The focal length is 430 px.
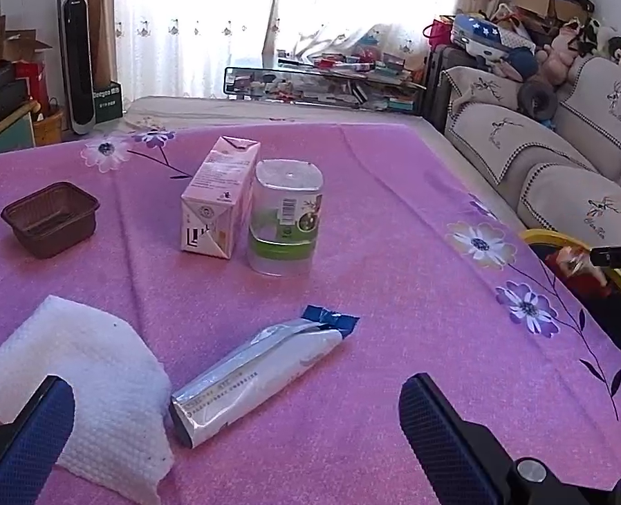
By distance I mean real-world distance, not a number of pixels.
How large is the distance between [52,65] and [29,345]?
7.862ft

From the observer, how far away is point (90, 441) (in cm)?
16.9

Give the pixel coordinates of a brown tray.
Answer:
(51, 227)

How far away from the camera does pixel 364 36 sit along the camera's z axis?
2665 millimetres

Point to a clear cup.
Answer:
(285, 216)

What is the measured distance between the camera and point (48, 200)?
1.035ft

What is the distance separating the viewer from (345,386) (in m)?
0.240

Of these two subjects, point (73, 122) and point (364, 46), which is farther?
point (364, 46)

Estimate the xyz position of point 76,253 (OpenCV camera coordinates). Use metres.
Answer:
(-0.179, 0.000, 0.293)

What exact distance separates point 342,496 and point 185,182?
32.3 centimetres

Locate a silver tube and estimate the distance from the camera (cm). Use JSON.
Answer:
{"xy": [263, 372], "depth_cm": 21.4}

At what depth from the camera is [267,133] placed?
1.581 ft

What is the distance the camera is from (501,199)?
1760mm

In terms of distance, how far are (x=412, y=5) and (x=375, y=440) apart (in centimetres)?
302.5

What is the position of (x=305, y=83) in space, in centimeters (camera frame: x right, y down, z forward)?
(-0.3, -105.4, 252.4)

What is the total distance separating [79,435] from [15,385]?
41 millimetres

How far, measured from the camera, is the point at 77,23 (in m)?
1.798

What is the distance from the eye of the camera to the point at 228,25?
2500mm

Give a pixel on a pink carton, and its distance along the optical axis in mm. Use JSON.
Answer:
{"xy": [218, 206], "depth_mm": 288}

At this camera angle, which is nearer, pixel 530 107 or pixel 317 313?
pixel 317 313

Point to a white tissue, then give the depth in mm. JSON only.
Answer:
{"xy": [90, 365], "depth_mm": 202}

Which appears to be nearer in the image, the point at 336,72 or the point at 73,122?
the point at 73,122
